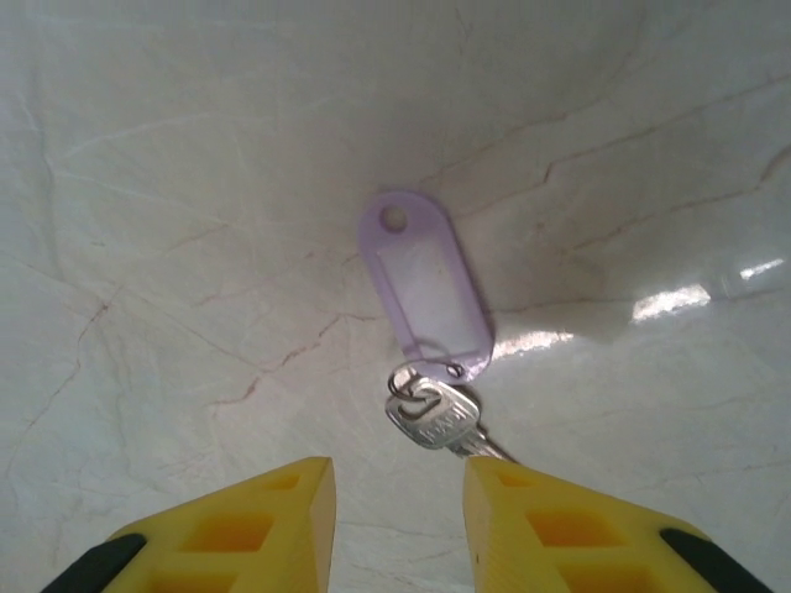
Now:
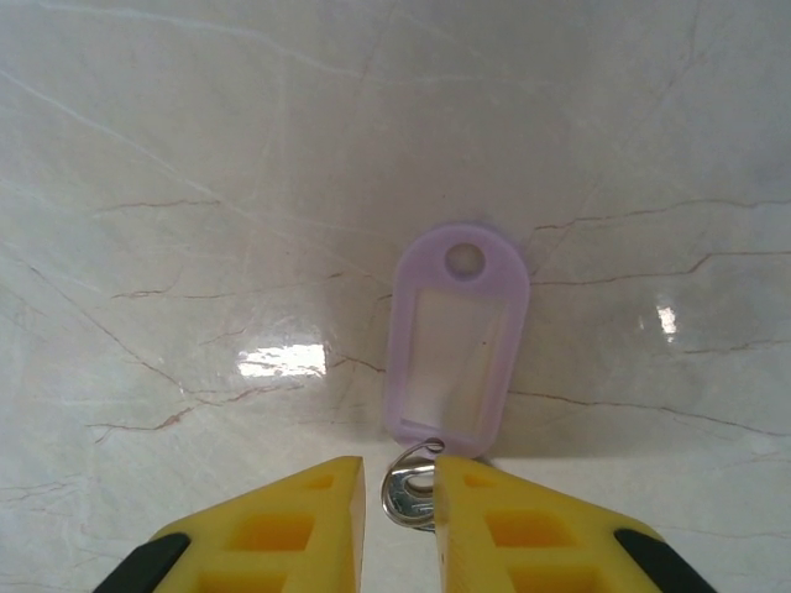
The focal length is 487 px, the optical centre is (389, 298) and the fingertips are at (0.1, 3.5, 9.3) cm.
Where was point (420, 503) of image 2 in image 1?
[424, 427]
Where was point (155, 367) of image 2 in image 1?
[228, 351]
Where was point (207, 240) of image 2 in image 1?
[228, 252]
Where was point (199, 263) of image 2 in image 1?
[229, 270]
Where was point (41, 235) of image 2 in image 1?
[142, 276]
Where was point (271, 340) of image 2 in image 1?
[288, 313]
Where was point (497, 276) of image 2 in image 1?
[419, 220]
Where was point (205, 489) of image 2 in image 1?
[287, 442]
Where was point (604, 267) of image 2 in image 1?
[481, 196]
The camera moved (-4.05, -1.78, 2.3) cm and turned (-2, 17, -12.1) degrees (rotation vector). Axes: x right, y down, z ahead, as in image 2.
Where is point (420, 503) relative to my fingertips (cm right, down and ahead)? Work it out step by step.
Same point in image 1: (424, 427)
Lens distortion: small
Corrected for the turn = (424, 427) rotated by (2, -17, 12.1) degrees = (252, 402)
Parallax in x = 252 - 420 = -168 px
Pixels from centre = 252 - 389 = -137 px
Depth = (focal length · move right - pixels from centre · move ahead) / parallax = (487 · (-4.05) - (-137) · 2.3) / (-168) = (-1972.35 - (-315.1)) / (-168) = -1657.25 / (-168) = 9.9 cm
Right of the camera = (x - centre x) · depth / focal length = (420 - 389) · 9.9 / 487 = 0.6 cm
Down from the camera = (y - centre y) · depth / focal length = (503 - 298) · 9.9 / 487 = 4.2 cm
Offset = (right, down, depth) - fingertips = (0.6, 4.2, 9.9) - (0.1, 3.5, 9.3) = (0.5, 0.7, 0.6) cm
Between the fingers? yes
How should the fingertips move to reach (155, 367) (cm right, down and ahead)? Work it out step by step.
Same point in image 1: (228, 351)
Lens distortion: small
Corrected for the turn = (228, 351) rotated by (2, -17, 12.1) degrees = (38, 284)
Parallax in x = 38 - 155 = -117 px
Pixels from centre = 38 - 389 = -351 px
Depth = (focal length · move right - pixels from centre · move ahead) / parallax = (487 · (-4.05) - (-351) · 2.3) / (-117) = (-1972.35 - (-807.3)) / (-117) = -1165.05 / (-117) = 10.0 cm
Right of the camera = (x - centre x) · depth / focal length = (155 - 389) · 10.0 / 487 = -4.8 cm
Down from the camera = (y - centre y) · depth / focal length = (367 - 298) · 10.0 / 487 = 1.4 cm
Offset = (right, down, depth) - fingertips = (-4.8, 1.4, 10.0) - (0.1, 3.5, 9.3) = (-4.9, -2.1, 0.7) cm
Between the fingers? maybe
